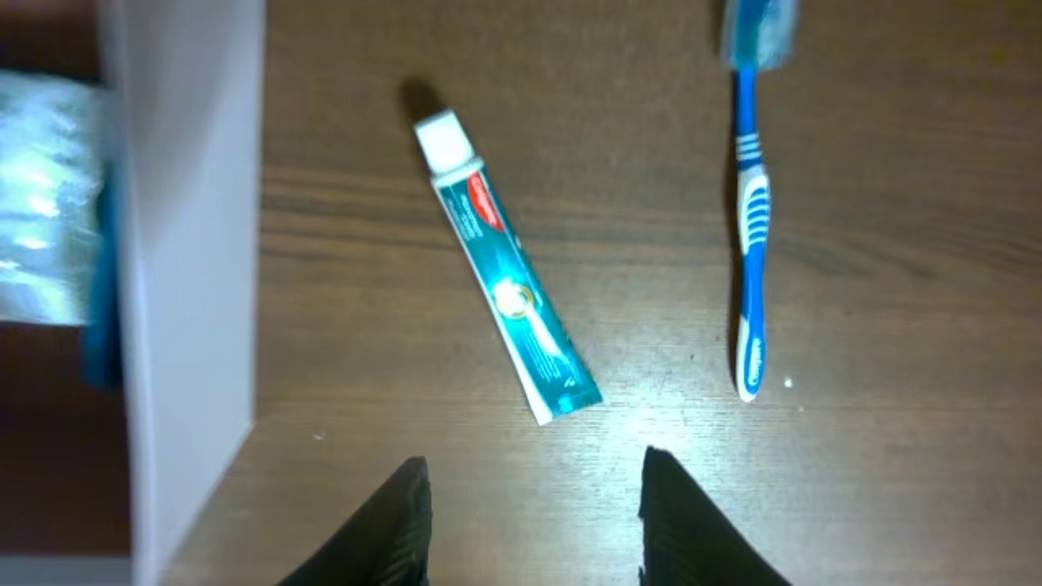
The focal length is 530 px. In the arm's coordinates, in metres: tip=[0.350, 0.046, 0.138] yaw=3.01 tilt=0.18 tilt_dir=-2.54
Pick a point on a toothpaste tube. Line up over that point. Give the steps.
Toothpaste tube: at (559, 383)
Going straight down, the gripper lands at: (474, 281)
Gap right in the image ≈ 0.037 m
Gap up in the image ≈ -0.048 m
Image right, in the arm's axes = (cos(yaw), sin(yaw)) = (cos(3.01), sin(3.01)) = (-0.991, 0.131)
Image up, in the arm's axes = (-sin(yaw), cos(yaw)) = (-0.131, -0.991)
Move = gap right * image right + gap up * image up = 0.037 * (-0.991, 0.131) + (-0.048) * (-0.131, -0.991) = (-0.030, 0.052) m
New position = tip + move = (0.350, 0.046) + (-0.030, 0.052) = (0.320, 0.098) m
Length of the move = sqrt((-0.030)^2 + 0.052^2) = 0.060 m
Lined up before the move (within 0.02 m)? 0.060 >= 0.02, so no
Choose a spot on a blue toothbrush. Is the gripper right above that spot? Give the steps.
Blue toothbrush: at (751, 23)
Going straight down, the gripper lands at: (474, 281)
Gap right in the image ≈ 0.111 m
Gap up in the image ≈ 0.101 m
Image right, in the arm's axes = (cos(yaw), sin(yaw)) = (cos(3.01), sin(3.01)) = (-0.991, 0.131)
Image up, in the arm's axes = (-sin(yaw), cos(yaw)) = (-0.131, -0.991)
Move = gap right * image right + gap up * image up = 0.111 * (-0.991, 0.131) + 0.101 * (-0.131, -0.991) = (-0.123, -0.086) m
New position = tip + move = (0.350, 0.046) + (-0.123, -0.086) = (0.227, -0.040) m
Length of the move = sqrt((-0.123)^2 + (-0.086)^2) = 0.150 m
Lined up (within 0.02 m)? 0.150 >= 0.02, so no
